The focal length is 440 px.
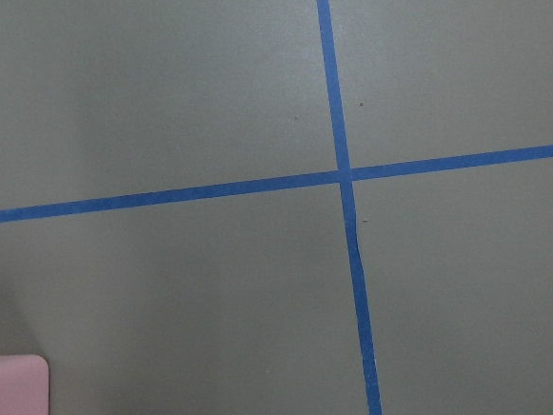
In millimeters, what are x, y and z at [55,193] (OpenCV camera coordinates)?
(-177, -11, 356)

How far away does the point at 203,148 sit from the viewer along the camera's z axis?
14.08 inches

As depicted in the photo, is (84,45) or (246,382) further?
(84,45)

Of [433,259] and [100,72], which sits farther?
[100,72]

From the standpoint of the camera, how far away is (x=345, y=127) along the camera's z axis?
0.356m

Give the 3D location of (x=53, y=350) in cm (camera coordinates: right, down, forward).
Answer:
(-17.1, 11.0, 34.1)

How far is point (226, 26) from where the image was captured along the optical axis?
370 mm

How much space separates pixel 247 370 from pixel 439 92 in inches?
10.61

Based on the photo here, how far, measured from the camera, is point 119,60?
369mm

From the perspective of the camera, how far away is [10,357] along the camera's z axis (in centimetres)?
31.9

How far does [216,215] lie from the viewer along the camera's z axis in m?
0.350

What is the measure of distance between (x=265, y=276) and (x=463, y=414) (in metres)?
0.183

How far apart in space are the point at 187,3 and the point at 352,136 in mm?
180

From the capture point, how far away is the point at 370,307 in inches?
13.32

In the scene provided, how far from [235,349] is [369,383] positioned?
105mm

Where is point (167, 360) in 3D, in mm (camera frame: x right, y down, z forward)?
(-84, 117, 338)

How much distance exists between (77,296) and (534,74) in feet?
1.343

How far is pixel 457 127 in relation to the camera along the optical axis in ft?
1.161

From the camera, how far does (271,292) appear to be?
342 mm

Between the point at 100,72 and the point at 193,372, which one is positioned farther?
the point at 100,72

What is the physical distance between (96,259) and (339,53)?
0.843ft
